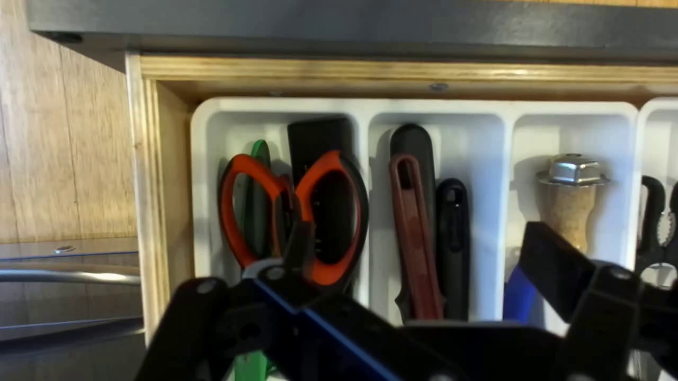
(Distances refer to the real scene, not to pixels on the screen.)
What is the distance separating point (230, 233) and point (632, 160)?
0.266 m

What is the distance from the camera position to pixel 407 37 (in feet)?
0.539

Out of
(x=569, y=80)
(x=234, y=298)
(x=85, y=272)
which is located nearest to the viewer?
(x=234, y=298)

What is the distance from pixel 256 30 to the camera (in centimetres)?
15.6

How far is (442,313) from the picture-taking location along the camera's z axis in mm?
257

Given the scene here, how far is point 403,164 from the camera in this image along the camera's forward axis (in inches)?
9.84

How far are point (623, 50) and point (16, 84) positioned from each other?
1.182m

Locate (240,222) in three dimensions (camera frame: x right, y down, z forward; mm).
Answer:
(-65, 20, 250)

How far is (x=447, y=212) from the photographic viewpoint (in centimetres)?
26.5

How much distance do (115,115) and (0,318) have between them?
0.535 metres

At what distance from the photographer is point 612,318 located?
89mm

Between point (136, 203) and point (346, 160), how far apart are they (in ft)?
0.354

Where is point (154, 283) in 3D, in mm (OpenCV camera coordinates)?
(-90, 44, 187)

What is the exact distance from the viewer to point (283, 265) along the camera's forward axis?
0.397ft

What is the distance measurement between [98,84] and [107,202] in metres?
0.289

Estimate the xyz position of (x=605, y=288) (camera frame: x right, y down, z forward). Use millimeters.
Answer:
(72, 26, 106)

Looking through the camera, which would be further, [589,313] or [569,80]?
[569,80]

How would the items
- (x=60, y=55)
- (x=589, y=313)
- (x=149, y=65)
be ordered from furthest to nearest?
(x=60, y=55) → (x=149, y=65) → (x=589, y=313)

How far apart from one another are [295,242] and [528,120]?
0.210 m

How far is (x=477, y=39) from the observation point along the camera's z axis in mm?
167

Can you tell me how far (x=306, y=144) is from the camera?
0.243m

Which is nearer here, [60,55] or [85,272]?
[85,272]

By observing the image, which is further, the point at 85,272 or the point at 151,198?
the point at 85,272
